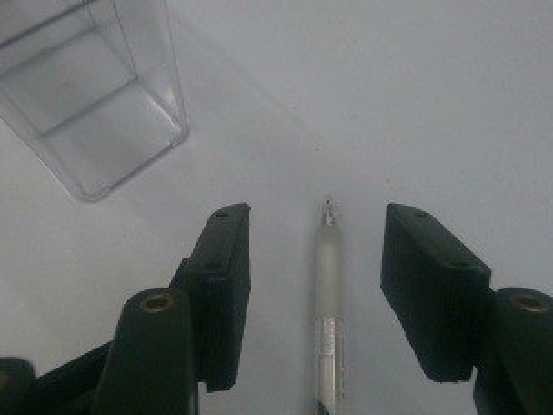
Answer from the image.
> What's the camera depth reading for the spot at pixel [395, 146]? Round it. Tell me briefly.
Roughly 20 cm from the viewpoint.
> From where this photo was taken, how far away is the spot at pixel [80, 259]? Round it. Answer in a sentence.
That's 16 cm.
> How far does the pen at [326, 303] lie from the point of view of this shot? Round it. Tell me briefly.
Maybe 16 cm.
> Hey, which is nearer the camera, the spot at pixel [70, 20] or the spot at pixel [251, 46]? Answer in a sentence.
That's the spot at pixel [70, 20].
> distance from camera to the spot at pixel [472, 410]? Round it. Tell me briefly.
15 cm.
